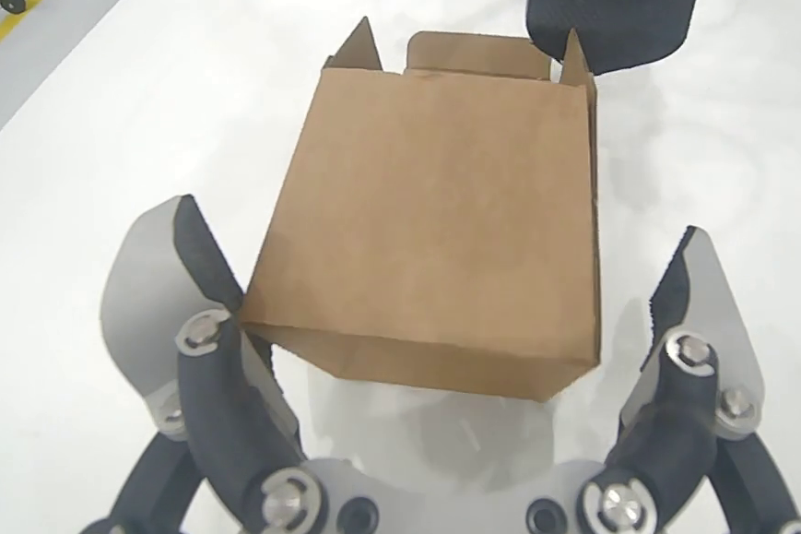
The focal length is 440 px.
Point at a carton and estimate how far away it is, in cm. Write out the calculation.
Location: (448, 131)
Endpoints: (281, 187), (596, 222)
Apparent span = sqrt((596 - 281)**2 + (222 - 187)**2) = 317 px
Actual span ~ 8.1 cm
Depth = focal length * actual span / apparent span = 440 * 8.1 / 317 = 11.2 cm
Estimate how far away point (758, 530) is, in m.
0.065
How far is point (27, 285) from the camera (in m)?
0.193
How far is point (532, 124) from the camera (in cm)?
12.1
